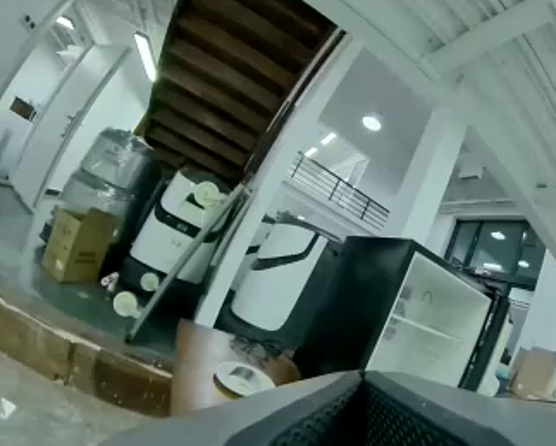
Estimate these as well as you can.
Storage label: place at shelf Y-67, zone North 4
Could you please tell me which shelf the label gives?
Shelf Y-67

Report the depth value at pixel 281,367.
0.95 m

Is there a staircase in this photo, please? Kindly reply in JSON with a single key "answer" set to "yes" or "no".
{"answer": "yes"}

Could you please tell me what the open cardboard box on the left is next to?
The open cardboard box is next to a large bundle wrapped in clear plastic.

Could you work out the distance between pixel 179,164 and the point at 446,317?
4.07 m

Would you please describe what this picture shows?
The picture shows a tilted view of a white-walled indoor space where white and black machines, a cardboard box and an open-fronted black cabinet with a pale interior are gathered near a brown staircase.

